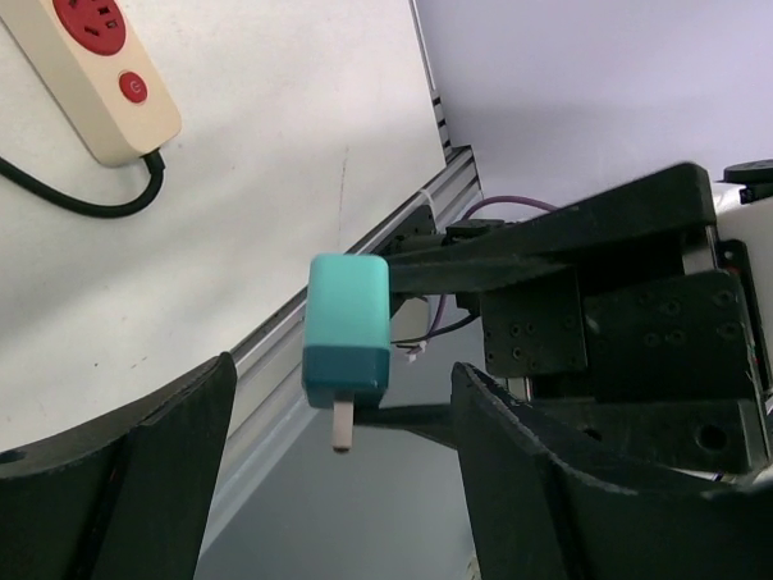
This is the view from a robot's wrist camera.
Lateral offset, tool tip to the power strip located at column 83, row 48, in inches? 5.1 inches left
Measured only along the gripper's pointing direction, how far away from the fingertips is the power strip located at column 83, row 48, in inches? 6.5 inches
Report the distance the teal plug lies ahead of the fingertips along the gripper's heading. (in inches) 0.3 inches
